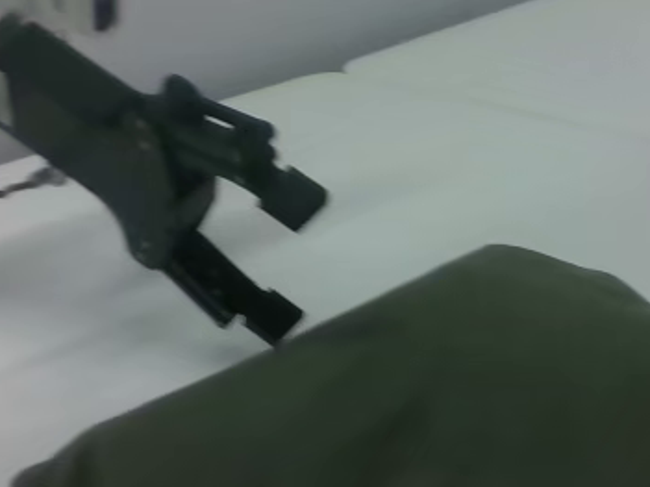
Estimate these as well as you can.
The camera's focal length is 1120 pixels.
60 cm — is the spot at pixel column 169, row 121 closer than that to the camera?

Yes.

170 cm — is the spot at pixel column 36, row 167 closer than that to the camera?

Yes.

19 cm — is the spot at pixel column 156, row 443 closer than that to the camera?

No.

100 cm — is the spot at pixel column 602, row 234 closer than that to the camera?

Yes.

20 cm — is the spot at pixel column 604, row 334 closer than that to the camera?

No.

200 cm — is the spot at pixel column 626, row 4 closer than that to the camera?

Yes.

